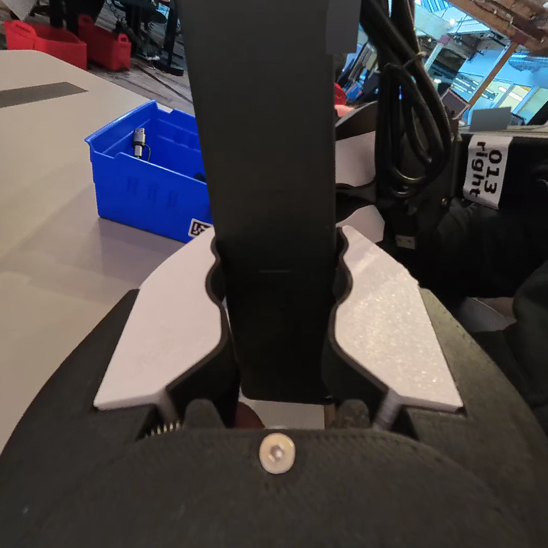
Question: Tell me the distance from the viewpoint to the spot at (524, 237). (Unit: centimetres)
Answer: 34.3 centimetres or so.

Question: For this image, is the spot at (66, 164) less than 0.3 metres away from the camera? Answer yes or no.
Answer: No.

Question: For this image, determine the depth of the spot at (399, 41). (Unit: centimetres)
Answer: I'd estimate 8.3 centimetres.

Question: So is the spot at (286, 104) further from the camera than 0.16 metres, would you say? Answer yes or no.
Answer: No.

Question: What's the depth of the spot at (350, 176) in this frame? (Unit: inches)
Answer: Approximately 5.9 inches.

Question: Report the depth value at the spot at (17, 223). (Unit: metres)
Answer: Close to 0.317 metres.

